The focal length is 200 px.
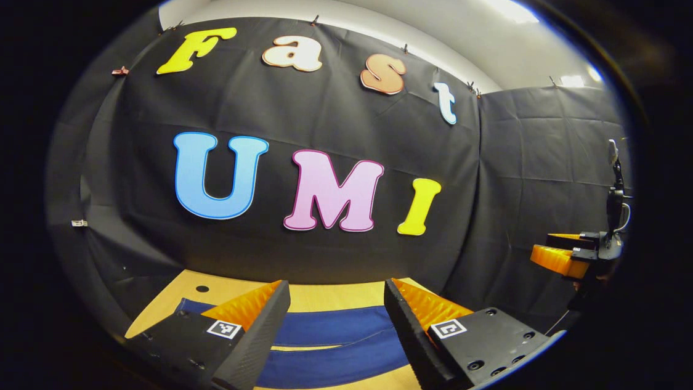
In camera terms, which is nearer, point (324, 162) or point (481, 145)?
point (324, 162)

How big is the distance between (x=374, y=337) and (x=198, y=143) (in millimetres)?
857

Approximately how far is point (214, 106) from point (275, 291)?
64.2cm

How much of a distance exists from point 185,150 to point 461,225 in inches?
48.21

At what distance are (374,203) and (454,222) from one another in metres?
0.476

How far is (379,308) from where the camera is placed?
2.001 ft

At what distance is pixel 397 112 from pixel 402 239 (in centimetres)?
59.9

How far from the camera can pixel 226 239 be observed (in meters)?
0.571

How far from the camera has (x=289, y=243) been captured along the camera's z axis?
64.9 cm

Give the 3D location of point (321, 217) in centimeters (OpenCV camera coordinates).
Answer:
(-8.3, 8.8, 66.0)

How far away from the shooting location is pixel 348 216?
2.260 ft

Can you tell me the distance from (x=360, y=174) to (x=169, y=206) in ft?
2.250

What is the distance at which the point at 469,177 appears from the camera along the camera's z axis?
2.850 feet

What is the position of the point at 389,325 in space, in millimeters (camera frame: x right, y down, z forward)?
(146, 483, 499)

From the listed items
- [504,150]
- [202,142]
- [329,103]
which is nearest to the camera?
[202,142]

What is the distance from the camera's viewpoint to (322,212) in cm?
65.4

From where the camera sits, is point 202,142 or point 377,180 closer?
point 202,142

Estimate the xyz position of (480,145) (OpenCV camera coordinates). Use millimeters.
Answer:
(747, -311, 881)

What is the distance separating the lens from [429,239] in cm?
85.2

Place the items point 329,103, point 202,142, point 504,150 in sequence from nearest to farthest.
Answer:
point 202,142
point 329,103
point 504,150

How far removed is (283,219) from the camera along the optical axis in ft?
2.015

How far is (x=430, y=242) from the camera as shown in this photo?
857 mm
